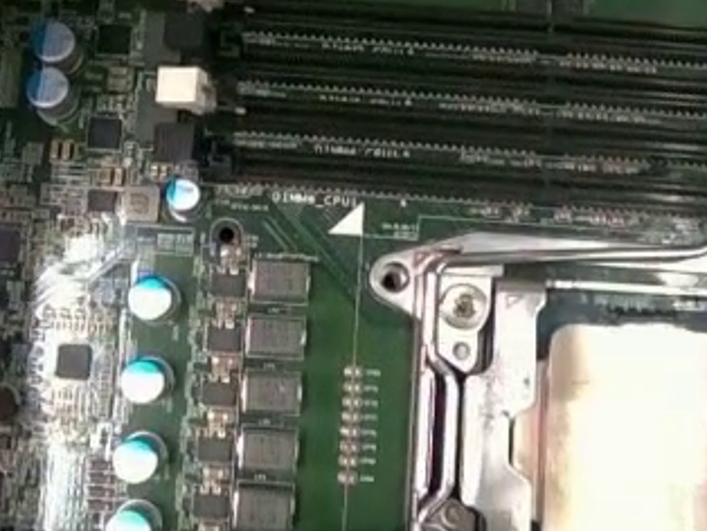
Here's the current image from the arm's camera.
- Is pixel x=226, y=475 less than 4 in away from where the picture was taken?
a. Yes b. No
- b.
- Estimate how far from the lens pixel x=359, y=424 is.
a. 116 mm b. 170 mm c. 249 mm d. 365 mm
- b.
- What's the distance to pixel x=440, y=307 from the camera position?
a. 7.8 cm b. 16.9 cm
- b.
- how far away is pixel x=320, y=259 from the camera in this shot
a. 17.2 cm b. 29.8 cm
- a.
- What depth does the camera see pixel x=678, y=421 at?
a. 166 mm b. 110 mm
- a.
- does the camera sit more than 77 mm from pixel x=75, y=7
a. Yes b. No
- a.
